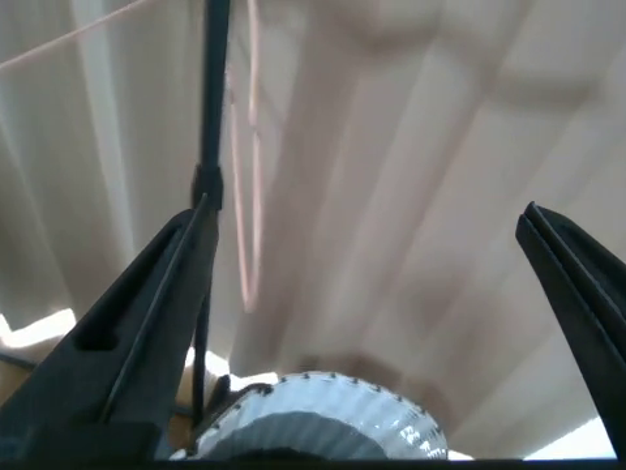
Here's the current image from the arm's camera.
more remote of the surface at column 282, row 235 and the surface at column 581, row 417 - The surface at column 581, row 417
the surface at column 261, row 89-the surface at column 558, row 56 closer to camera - The surface at column 558, row 56
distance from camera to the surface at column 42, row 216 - 816 millimetres
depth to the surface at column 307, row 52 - 513 millimetres
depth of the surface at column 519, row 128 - 534 millimetres
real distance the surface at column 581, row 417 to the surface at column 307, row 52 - 910 millimetres
